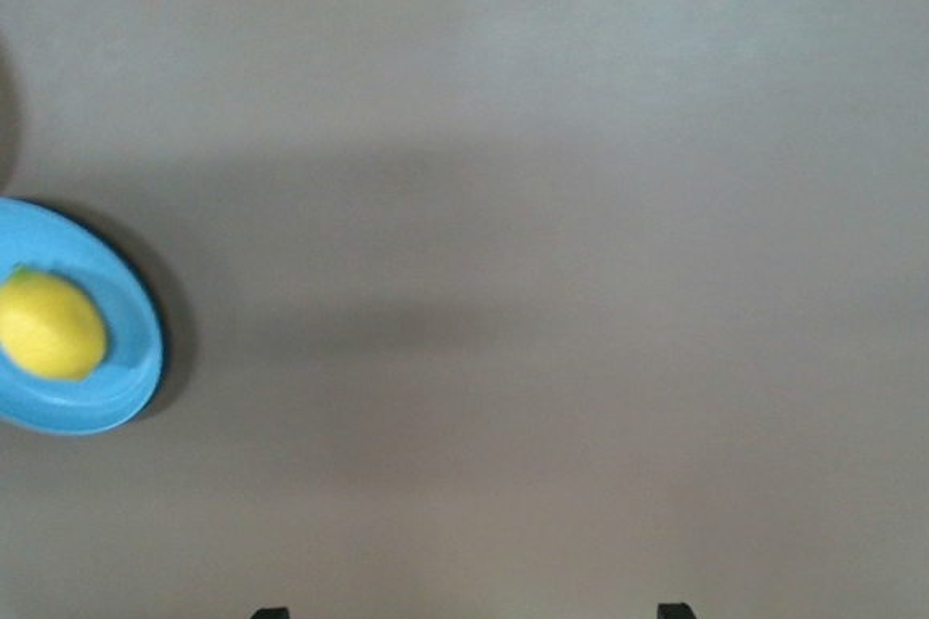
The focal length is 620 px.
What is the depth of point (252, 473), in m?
0.570
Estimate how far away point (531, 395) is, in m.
0.524
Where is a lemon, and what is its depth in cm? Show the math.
Position in the image: (52, 324)
Edge pixels: (40, 375), (62, 278)
Span in the image = sqrt((62 - 40)^2 + (375 - 278)^2) = 99 px
True span: about 7.5 cm
Distance = focal length * true span / span in the image = 620 * 7.5 / 99 = 47.0 cm
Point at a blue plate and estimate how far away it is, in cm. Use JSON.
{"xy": [44, 241], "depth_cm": 47.1}
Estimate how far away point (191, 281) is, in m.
0.489
